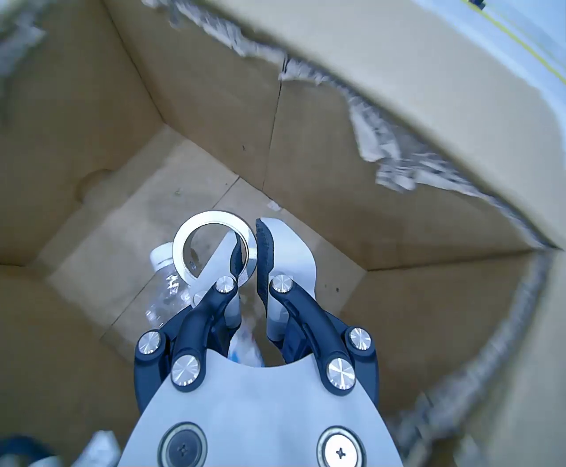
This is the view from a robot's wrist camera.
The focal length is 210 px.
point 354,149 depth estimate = 0.109 meters
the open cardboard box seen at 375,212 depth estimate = 0.139 meters
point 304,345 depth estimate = 0.073 meters
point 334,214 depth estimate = 0.177 meters
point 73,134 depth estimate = 0.163 meters
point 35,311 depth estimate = 0.171 meters
